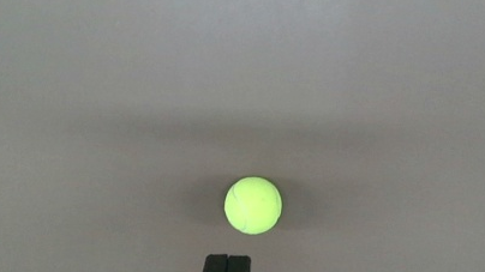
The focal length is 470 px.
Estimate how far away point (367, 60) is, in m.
0.519
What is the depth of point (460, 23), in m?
0.510
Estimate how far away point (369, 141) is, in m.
0.536
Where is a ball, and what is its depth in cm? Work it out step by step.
Pixel: (253, 199)
Opposite edges: (253, 177), (253, 234)
Size in pixels = 234 - 177 = 57 px
Real size ≈ 6.1 cm
Depth = focal length × real size / size in pixels = 470 × 6.1 / 57 = 50.3 cm
